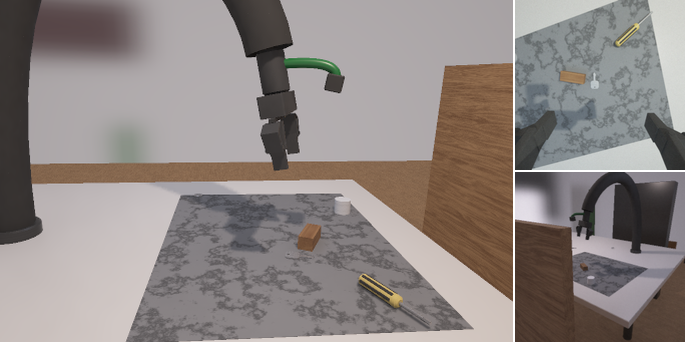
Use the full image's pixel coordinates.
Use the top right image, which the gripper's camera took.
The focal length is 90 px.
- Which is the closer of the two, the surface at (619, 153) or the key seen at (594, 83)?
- the key seen at (594, 83)
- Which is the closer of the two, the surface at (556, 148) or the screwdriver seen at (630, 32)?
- the screwdriver seen at (630, 32)
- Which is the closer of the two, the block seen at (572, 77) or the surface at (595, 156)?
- the block seen at (572, 77)
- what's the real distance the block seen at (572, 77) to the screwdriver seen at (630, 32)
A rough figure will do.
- 0.18 m
